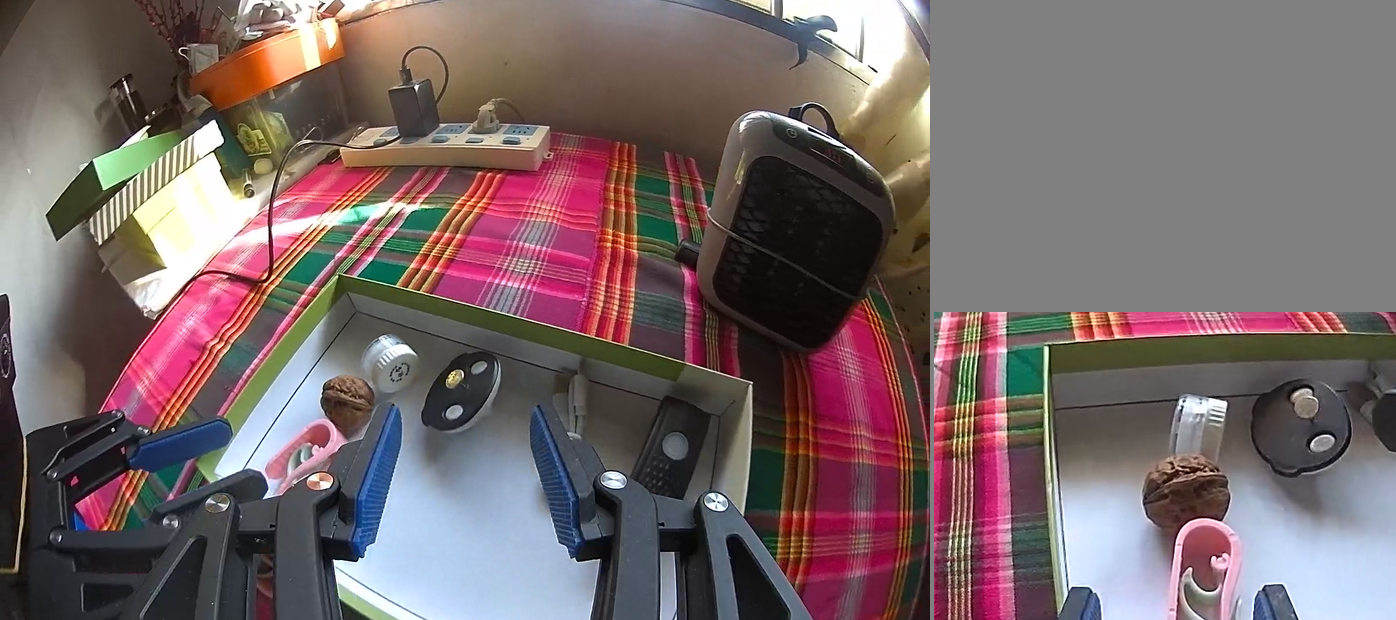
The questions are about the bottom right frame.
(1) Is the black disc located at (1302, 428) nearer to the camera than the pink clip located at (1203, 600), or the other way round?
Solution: pink clip
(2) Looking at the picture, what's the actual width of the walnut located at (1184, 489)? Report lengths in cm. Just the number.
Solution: 3.0
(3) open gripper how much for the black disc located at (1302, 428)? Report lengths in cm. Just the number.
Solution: 4.1
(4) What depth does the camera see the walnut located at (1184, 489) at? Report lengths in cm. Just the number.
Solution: 17.3
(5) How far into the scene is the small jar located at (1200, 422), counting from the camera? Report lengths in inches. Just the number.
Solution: 7.5
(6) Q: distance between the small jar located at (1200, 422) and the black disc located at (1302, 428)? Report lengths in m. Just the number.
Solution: 0.045
